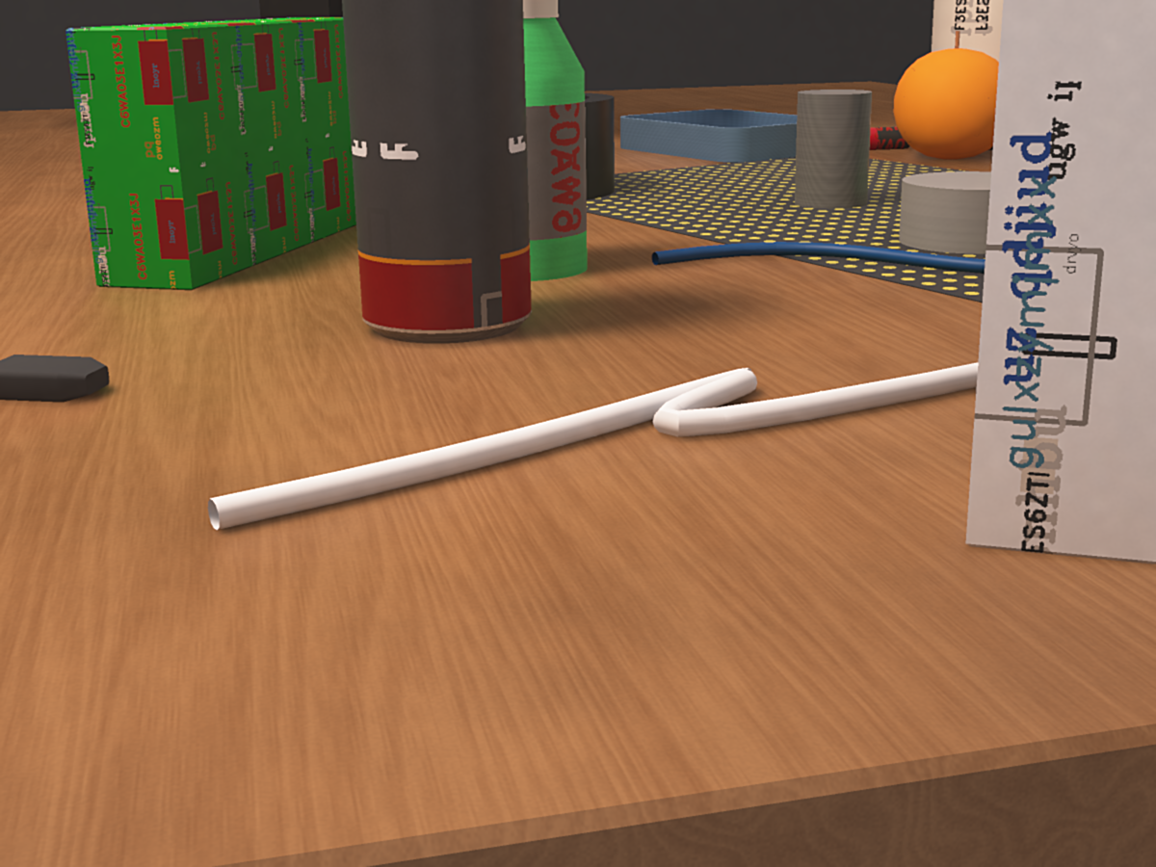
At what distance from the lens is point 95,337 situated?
0.440 m

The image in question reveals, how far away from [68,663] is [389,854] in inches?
3.04

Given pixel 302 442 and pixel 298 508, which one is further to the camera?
pixel 302 442

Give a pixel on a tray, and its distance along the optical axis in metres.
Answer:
(712, 137), 0.861 metres

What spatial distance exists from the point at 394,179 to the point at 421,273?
1.10 inches

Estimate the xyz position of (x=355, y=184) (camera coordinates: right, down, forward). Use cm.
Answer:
(-6.7, -7.5, 42.3)

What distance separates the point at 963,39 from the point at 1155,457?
69.8cm

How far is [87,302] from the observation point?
491mm

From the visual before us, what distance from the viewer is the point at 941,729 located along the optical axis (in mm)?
199

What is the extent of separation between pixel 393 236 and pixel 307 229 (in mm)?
195

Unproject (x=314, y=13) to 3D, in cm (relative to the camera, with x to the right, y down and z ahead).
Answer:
(-18.0, -28.6, 96.3)

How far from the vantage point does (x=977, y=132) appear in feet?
2.700

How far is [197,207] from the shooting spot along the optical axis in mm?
509

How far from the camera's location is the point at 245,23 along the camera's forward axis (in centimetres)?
53.6

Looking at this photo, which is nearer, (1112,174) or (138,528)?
(1112,174)

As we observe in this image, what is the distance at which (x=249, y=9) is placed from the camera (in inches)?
107.50

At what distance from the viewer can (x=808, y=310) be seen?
1.508ft

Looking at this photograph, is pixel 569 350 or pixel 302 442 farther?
pixel 569 350
